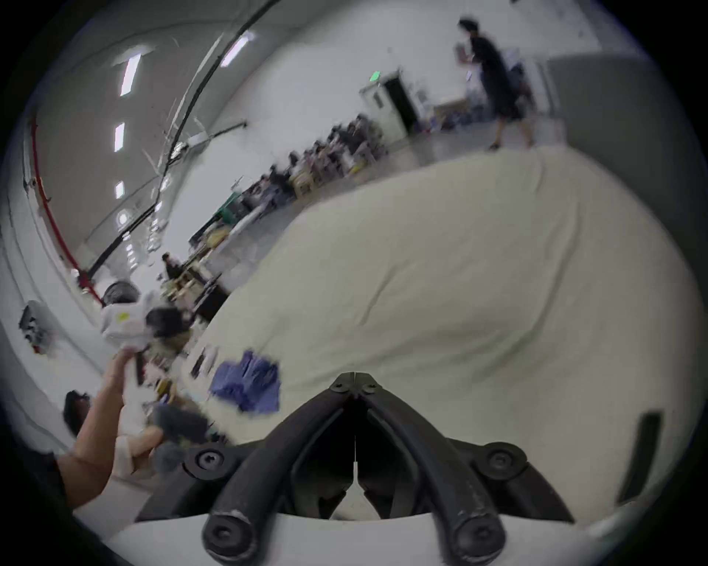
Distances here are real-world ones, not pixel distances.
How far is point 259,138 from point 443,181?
912.0cm

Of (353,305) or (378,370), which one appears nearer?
(378,370)

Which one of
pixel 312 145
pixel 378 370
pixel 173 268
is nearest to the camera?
pixel 378 370

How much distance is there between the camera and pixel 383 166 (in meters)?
3.815

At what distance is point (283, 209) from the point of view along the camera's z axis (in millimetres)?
5572

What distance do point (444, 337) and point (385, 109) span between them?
7.201m

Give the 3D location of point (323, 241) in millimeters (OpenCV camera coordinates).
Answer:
(-144, -194, 959)

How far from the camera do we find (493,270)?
15.74 inches

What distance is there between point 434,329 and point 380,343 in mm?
116

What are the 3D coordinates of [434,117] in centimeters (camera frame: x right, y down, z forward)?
(224.4, -463.9, 437.5)

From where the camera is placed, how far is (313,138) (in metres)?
6.285

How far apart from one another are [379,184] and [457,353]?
3.777 ft

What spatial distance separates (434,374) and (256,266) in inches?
47.84

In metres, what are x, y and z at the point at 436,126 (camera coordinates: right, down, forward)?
(2.330, -4.437, 4.573)

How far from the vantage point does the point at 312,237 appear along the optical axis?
1.086m

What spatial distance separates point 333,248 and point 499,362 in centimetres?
70.5

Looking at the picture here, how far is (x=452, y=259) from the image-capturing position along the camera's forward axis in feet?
1.591

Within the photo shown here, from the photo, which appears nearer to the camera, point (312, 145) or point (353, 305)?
point (353, 305)

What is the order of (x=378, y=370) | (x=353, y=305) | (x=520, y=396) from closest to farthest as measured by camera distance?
(x=520, y=396) < (x=378, y=370) < (x=353, y=305)

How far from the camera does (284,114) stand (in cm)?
575.3

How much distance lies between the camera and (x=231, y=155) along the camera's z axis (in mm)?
7513

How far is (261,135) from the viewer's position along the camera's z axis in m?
6.578

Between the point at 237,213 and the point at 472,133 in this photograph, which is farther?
the point at 237,213
